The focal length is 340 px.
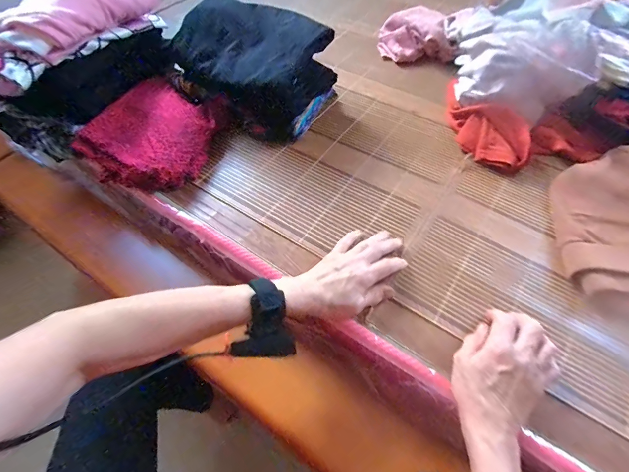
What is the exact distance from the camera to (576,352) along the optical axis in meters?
0.38

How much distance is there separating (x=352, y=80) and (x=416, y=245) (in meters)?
0.41

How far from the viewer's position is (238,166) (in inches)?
21.38

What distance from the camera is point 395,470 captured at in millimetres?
407

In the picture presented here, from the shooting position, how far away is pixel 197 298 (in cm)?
32.8

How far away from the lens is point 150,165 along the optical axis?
466 millimetres

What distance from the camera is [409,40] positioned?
2.306ft

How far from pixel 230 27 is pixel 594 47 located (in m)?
0.54

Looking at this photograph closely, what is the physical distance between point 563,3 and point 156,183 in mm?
714

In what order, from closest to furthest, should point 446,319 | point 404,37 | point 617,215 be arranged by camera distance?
1. point 446,319
2. point 617,215
3. point 404,37

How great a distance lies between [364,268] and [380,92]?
16.98 inches

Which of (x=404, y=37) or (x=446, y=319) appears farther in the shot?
(x=404, y=37)

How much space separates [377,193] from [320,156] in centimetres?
12.2

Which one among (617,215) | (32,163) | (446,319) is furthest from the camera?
(32,163)

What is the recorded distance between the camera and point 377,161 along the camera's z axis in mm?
556

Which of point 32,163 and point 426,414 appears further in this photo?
point 32,163

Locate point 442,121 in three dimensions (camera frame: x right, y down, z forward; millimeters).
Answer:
(231, -207, 616)

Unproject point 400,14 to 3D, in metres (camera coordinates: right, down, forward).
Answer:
(0.184, -0.472, 0.726)

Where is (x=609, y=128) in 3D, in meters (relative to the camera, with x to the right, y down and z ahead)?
(0.460, -0.167, 0.531)

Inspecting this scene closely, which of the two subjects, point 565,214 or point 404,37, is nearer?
point 565,214

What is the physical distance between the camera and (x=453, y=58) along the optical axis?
691 mm

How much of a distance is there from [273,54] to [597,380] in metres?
0.59

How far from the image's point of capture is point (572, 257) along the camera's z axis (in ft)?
1.42
